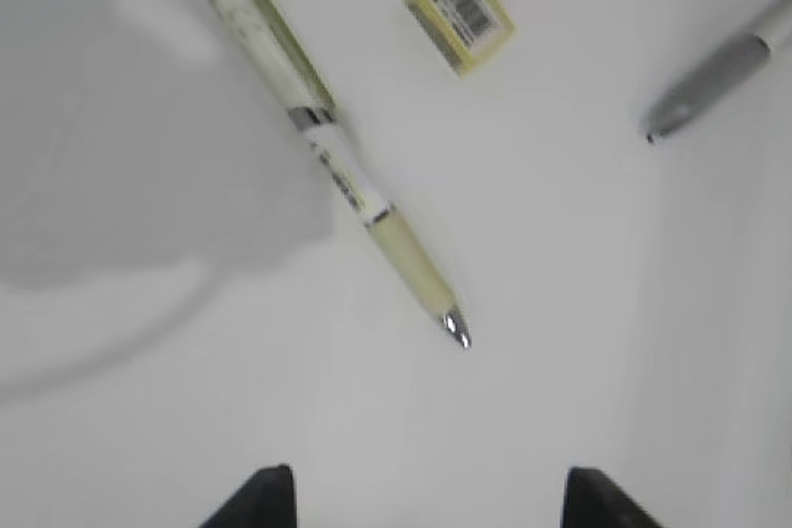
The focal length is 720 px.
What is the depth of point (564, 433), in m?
0.269
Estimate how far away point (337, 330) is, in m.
0.239
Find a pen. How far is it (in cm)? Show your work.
Pixel: (747, 52)
Edge pixels: (724, 46), (748, 77)
Apparent size = √((748 − 724)² + (77 − 46)²) = 39 px
True size ≈ 1.5 cm
Depth = focal length × true size ÷ apparent size = 720 × 1.5 ÷ 39 = 27.7 cm
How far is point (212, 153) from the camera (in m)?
0.220
